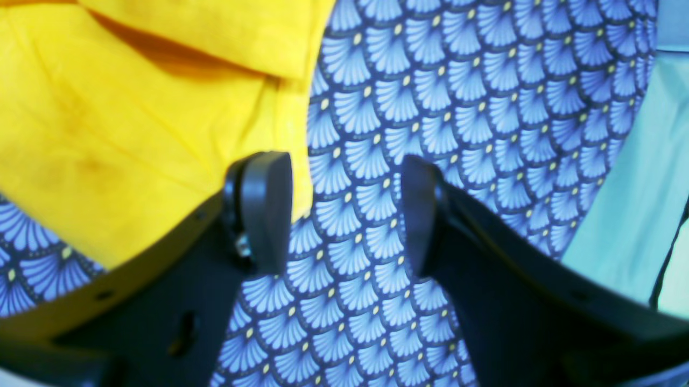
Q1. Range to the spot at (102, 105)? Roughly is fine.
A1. 121 mm.

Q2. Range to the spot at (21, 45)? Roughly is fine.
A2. 113 mm.

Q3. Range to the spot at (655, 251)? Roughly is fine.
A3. 364 mm.

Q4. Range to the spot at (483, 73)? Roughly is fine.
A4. 197 mm.

